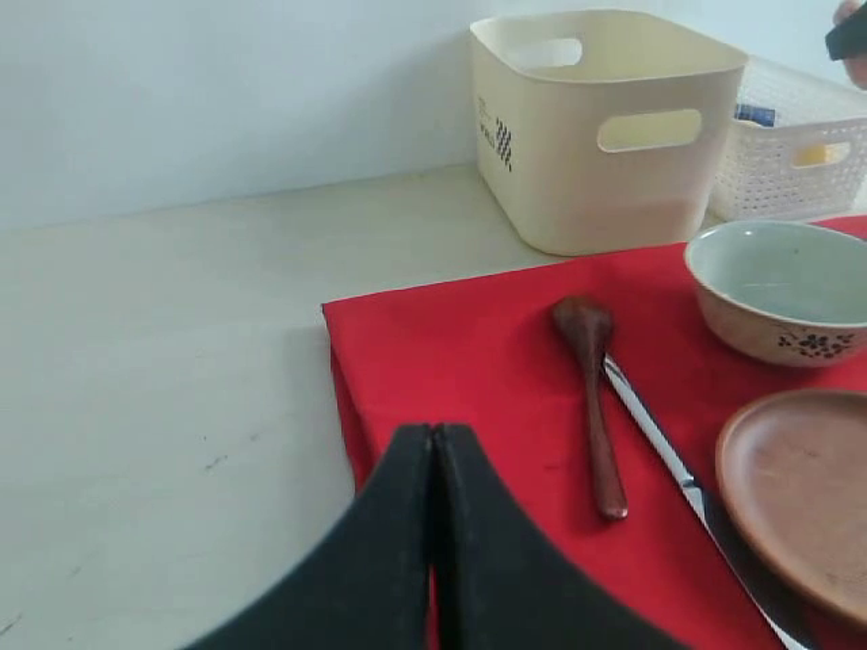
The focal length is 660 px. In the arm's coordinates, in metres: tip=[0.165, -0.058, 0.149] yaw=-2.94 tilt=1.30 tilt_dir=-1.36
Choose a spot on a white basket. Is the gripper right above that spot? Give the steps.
White basket: pixel (600, 148)
Spot straight below the gripper: below the image
Offset right in the image ~ 0.116 m
Offset up in the image ~ 0.364 m
Image right, in the arm's axes = (cos(yaw), sin(yaw)) = (cos(-2.94), sin(-2.94)) = (-0.980, -0.200)
Image up, in the arm's axes = (-sin(yaw), cos(yaw)) = (0.200, -0.980)
Move = offset right * image right + offset up * image up = 0.116 * (-0.980, -0.200) + 0.364 * (0.200, -0.980) = (-0.041, -0.380) m
Goal = tip + move = (0.165, -0.058) + (-0.041, -0.380) = (0.124, -0.438) m
Length of the move = sqrt((-0.041)**2 + (-0.380)**2) = 0.382 m
Lined up (within 0.02 m)? 0.382 >= 0.02, so no
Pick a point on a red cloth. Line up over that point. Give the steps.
Red cloth: pixel (468, 351)
Spot straight below the gripper: below the image
Offset right in the image ~ 0.016 m
Offset up in the image ~ 0.242 m
Image right, in the arm's axes = (cos(yaw), sin(yaw)) = (cos(-2.94), sin(-2.94)) = (-0.980, -0.200)
Image up, in the arm's axes = (-sin(yaw), cos(yaw)) = (0.200, -0.980)
Move = offset right * image right + offset up * image up = 0.016 * (-0.980, -0.200) + 0.242 * (0.200, -0.980) = (0.033, -0.240) m
Goal = tip + move = (0.165, -0.058) + (0.033, -0.240) = (0.198, -0.298) m
Length of the move = sqrt(0.033**2 + (-0.240)**2) = 0.242 m
Already lined up (within 0.02 m)? 0.242 >= 0.02, so no
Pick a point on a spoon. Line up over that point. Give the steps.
Spoon: pixel (585, 324)
Spot straight below the gripper: below the image
Offset right in the image ~ 0.091 m
Offset up in the image ~ 0.251 m
Image right, in the arm's axes = (cos(yaw), sin(yaw)) = (cos(-2.94), sin(-2.94)) = (-0.980, -0.200)
Image up, in the arm's axes = (-sin(yaw), cos(yaw)) = (0.200, -0.980)
Move = offset right * image right + offset up * image up = 0.091 * (-0.980, -0.200) + 0.251 * (0.200, -0.980) = (-0.039, -0.264) m
Goal = tip + move = (0.165, -0.058) + (-0.039, -0.264) = (0.126, -0.322) m
Length of the move = sqrt((-0.039)**2 + (-0.264)**2) = 0.267 m
Already lined up (within 0.02 m)? 0.267 >= 0.02, so no
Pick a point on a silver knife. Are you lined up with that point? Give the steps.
Silver knife: pixel (772, 596)
Spot straight below the gripper: below the image
Offset right in the image ~ 0.132 m
Offset up in the image ~ 0.072 m
Image right, in the arm's axes = (cos(yaw), sin(yaw)) = (cos(-2.94), sin(-2.94)) = (-0.980, -0.200)
Image up, in the arm's axes = (-sin(yaw), cos(yaw)) = (0.200, -0.980)
Move = offset right * image right + offset up * image up = 0.132 * (-0.980, -0.200) + 0.072 * (0.200, -0.980) = (-0.115, -0.097) m
Goal = tip + move = (0.165, -0.058) + (-0.115, -0.097) = (0.050, -0.155) m
Length of the move = sqrt((-0.115)**2 + (-0.097)**2) = 0.150 m
Lined up (within 0.02 m)? 0.150 >= 0.02, so no
